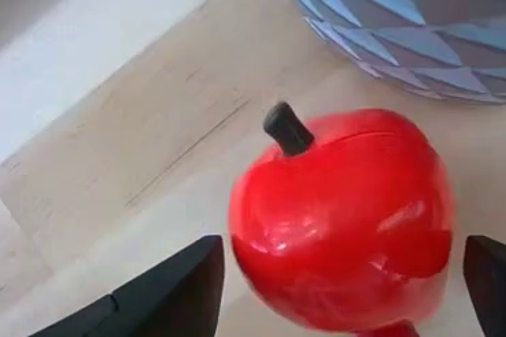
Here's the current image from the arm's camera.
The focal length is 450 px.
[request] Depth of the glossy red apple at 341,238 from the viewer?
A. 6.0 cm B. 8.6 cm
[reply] B
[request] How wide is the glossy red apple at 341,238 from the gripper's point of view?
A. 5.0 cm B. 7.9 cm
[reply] A
